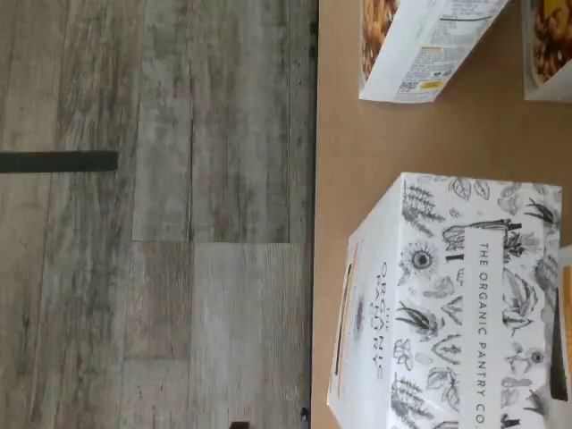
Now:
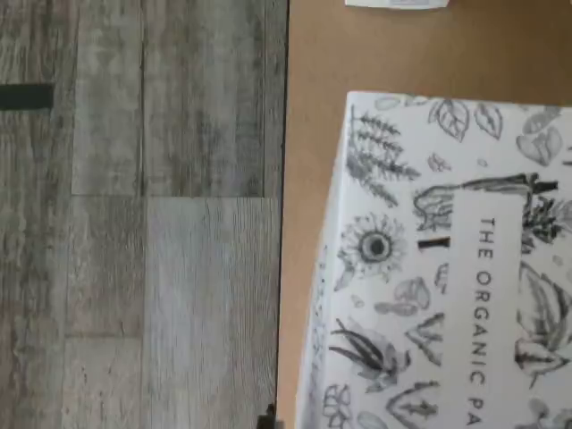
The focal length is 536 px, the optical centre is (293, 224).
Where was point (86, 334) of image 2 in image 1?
[142, 357]
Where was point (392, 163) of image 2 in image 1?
[429, 212]
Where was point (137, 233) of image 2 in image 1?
[185, 272]
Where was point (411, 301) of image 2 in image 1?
[443, 290]
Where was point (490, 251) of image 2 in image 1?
[486, 261]
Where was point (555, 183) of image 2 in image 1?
[520, 224]
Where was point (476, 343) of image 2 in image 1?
[481, 312]
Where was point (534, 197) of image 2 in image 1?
[509, 231]
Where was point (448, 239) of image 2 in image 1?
[462, 255]
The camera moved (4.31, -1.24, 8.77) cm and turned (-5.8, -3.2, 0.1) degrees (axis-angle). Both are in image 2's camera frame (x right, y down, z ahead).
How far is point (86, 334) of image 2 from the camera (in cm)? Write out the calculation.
Match in image 1: (142, 357)
Lens distortion: small
Without the rotation = (142, 357) rotated by (5.8, 3.2, -0.1) degrees = (177, 299)
Shift in x = 177 - 86 = 91 px
Pixels from centre = 177 - 293 = -116 px
Depth = (focal length · move right - pixels from centre · move ahead) / shift = (536 · 4.31 - (-116) · 8.77) / 91 = (2310.16 - (-1017.32)) / 91 = 3327.48 / 91 = 36.6 cm
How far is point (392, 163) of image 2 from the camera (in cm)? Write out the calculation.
Match in image 1: (429, 212)
Lens distortion: small
Without the rotation = (429, 212) rotated by (5.8, 3.2, -0.1) degrees = (462, 156)
Shift in x = 462 - 392 = 70 px
Pixels from centre = 462 - 293 = 169 px
Depth = (focal length · move right - pixels from centre · move ahead) / shift = (536 · 4.31 - 169 · 8.77) / 70 = (2310.16 - 1482.13) / 70 = 828.03 / 70 = 11.8 cm
